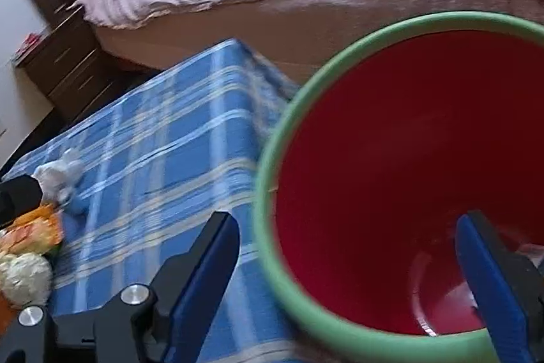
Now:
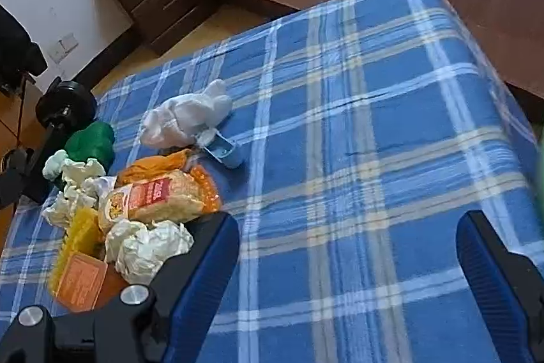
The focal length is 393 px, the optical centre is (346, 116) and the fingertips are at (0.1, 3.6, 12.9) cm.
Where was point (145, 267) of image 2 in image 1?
[11, 282]
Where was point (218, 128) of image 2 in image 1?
[75, 187]
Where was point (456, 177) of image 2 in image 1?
[205, 201]
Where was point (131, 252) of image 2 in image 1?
[3, 273]
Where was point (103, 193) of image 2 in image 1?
out of view
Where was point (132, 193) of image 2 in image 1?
[10, 236]
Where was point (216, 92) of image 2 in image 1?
[70, 158]
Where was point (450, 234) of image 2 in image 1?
[191, 245]
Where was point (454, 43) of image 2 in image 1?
[235, 94]
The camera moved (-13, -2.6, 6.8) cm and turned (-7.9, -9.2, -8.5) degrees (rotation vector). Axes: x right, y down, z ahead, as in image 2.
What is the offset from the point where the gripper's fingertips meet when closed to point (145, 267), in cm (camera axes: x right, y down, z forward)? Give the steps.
In image 1: (11, 282)
Lens distortion: too large to triangulate
Depth by eye ≈ 19.8 cm
Right of the camera ≈ -11.9 cm
Down from the camera ≈ 8.9 cm
From the fingertips = (right, down, depth) − fingertips = (-11.9, 8.9, 19.8) − (0.1, 3.6, 12.9) = (-12.0, 5.3, 6.9) cm
Between the fingers? no
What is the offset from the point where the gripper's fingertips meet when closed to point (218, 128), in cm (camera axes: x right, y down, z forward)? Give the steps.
In image 1: (75, 187)
Lens distortion: too large to triangulate
Depth by eye ≈ 33.4 cm
Right of the camera ≈ -11.3 cm
Down from the camera ≈ 1.1 cm
From the fingertips = (right, down, depth) − fingertips = (-11.3, 1.1, 33.4) − (0.1, 3.6, 12.9) = (-11.4, -2.5, 20.5) cm
Between the fingers? no
